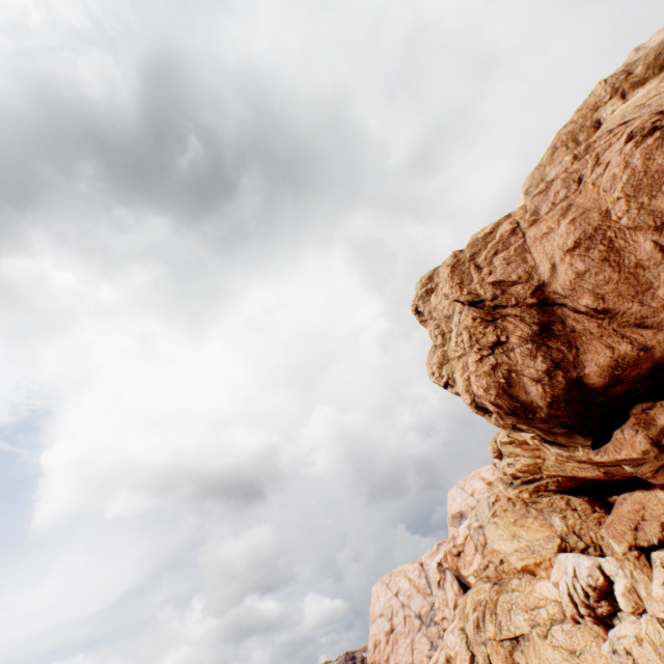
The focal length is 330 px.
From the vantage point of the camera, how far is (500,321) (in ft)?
64.3

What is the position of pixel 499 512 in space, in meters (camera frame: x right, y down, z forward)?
(32.52, 34.94, 64.44)

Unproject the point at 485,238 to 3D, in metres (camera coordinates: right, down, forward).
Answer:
(9.71, -5.96, 21.06)

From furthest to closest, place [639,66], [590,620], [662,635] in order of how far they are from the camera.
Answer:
1. [590,620]
2. [662,635]
3. [639,66]

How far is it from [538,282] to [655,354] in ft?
18.5

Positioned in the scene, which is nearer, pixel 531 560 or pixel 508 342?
pixel 508 342

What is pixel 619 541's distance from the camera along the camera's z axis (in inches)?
1577

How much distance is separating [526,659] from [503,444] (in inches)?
1284

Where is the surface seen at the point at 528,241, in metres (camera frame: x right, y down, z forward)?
(10.91, -5.04, 18.42)

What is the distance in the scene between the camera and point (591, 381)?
1639 cm

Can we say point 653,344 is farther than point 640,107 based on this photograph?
No

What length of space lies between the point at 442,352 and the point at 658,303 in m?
13.1

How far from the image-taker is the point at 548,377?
17.5 metres

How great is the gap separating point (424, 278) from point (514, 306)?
59.4 feet

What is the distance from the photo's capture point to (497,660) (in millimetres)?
54250

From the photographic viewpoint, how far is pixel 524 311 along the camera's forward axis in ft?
60.0

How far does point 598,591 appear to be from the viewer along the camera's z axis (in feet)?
147

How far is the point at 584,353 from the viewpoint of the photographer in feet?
54.3

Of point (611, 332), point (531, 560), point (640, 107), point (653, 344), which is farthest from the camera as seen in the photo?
point (531, 560)

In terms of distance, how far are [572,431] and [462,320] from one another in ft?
29.8

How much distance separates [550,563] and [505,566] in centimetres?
1542

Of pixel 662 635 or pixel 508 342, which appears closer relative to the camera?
pixel 508 342

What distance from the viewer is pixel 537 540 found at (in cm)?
5684
